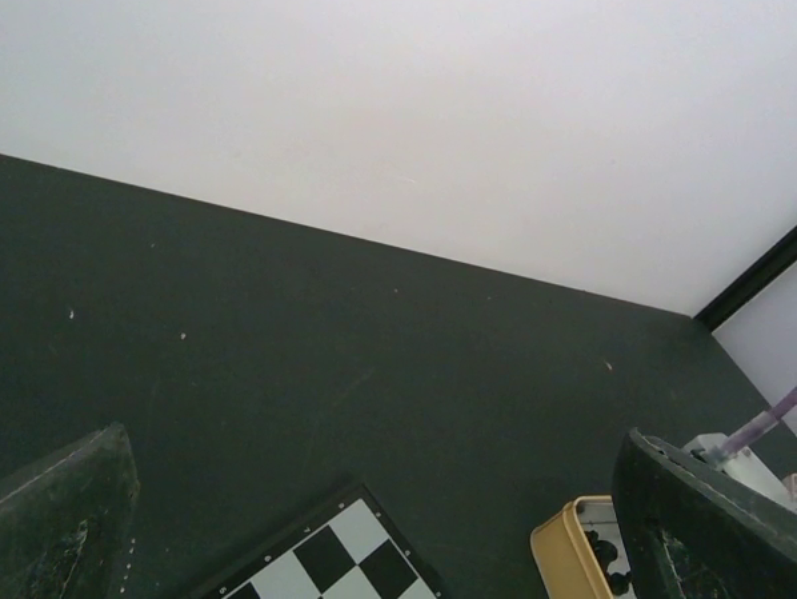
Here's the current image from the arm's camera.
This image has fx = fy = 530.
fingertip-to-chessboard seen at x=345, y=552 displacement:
0.020 m to the left, 0.235 m down, 0.159 m forward
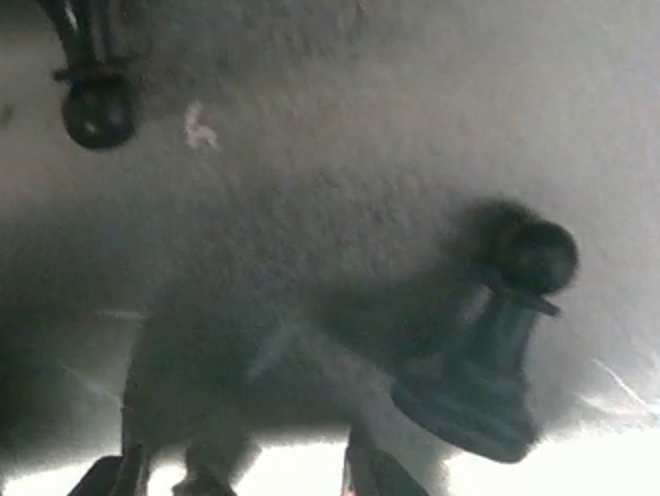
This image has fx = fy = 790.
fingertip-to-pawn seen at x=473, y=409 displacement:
0.024 m to the right, 0.017 m up, 0.004 m back
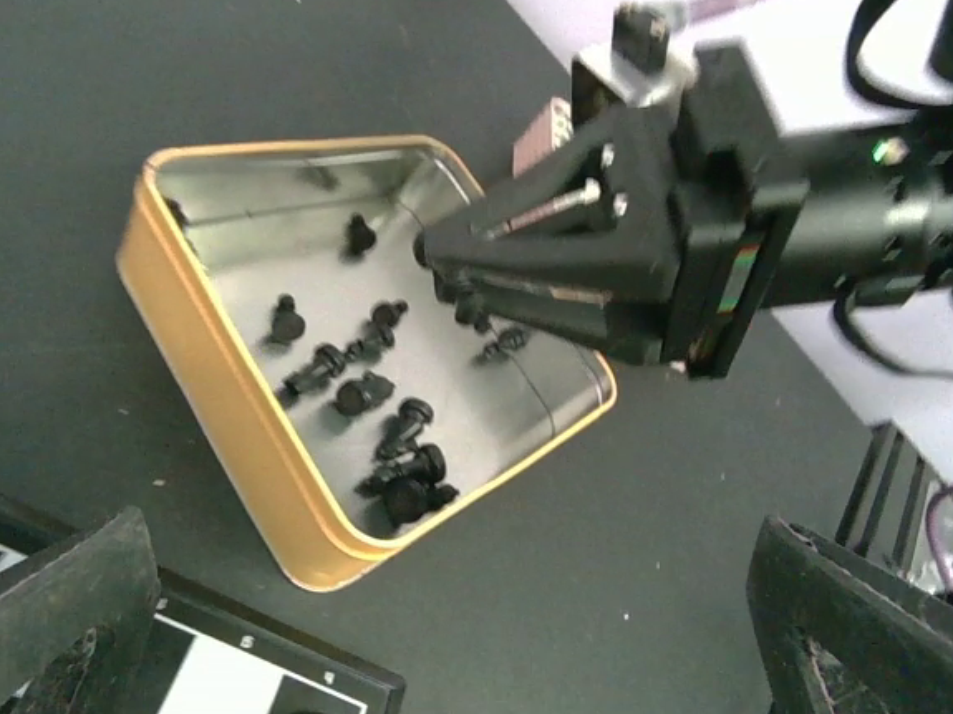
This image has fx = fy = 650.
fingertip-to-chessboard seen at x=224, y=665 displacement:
0.074 m to the left, 0.116 m down, 0.069 m forward
